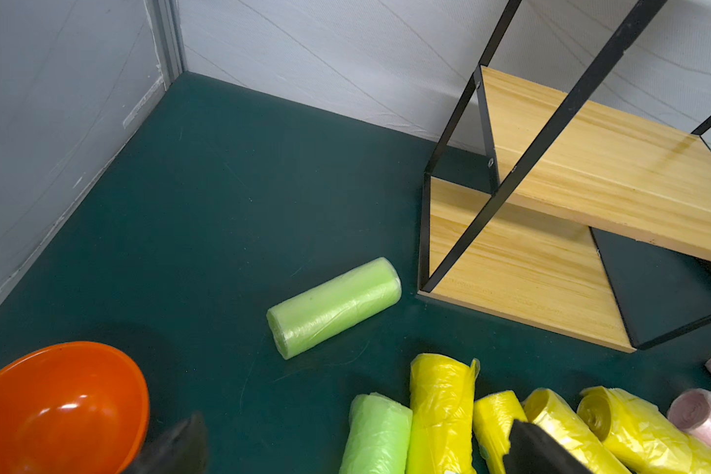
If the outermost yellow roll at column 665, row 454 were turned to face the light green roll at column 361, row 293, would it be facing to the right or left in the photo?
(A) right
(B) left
(B) left
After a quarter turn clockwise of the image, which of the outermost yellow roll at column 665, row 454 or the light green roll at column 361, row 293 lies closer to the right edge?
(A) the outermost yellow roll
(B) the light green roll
(B) the light green roll
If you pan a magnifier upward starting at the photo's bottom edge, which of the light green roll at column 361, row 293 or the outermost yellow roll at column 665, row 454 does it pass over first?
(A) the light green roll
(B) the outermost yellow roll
(B) the outermost yellow roll
